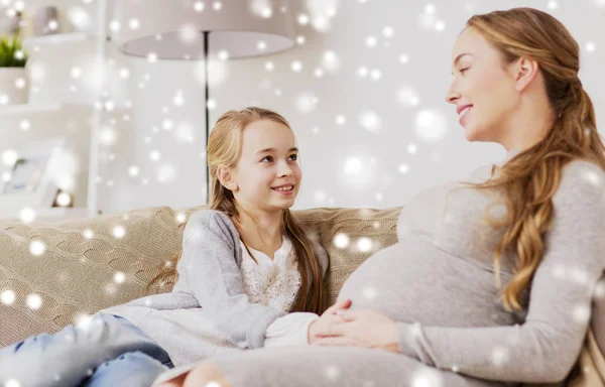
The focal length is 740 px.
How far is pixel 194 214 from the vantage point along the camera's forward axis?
1513 millimetres

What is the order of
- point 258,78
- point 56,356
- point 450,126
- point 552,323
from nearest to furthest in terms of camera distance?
point 552,323 → point 56,356 → point 450,126 → point 258,78

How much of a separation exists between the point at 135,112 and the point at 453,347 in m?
2.15

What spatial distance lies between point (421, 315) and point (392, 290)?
6cm

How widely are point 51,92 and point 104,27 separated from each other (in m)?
0.40

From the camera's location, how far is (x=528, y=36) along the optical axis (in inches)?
45.4

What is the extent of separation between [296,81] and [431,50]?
502mm

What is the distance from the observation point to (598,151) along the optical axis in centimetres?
111

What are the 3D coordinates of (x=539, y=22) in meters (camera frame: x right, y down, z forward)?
(0.37, -0.27, 1.15)

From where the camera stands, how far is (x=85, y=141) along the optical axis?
9.31 feet

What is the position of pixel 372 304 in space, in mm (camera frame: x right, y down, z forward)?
(100, 159, 1062)

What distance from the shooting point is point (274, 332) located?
3.97ft

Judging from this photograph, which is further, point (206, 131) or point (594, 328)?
point (206, 131)

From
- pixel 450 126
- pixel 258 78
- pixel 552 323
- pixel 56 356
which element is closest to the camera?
pixel 552 323

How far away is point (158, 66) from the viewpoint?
2.82m

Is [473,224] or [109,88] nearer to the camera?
[473,224]

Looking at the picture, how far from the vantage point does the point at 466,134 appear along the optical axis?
1209mm

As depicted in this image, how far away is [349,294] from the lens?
112 cm

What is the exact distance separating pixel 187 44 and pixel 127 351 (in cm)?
144

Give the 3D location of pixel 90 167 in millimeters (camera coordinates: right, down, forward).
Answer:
(-782, -95, 2734)

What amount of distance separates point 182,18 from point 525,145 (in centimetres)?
131

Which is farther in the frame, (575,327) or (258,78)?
(258,78)

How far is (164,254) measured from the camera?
1636 mm
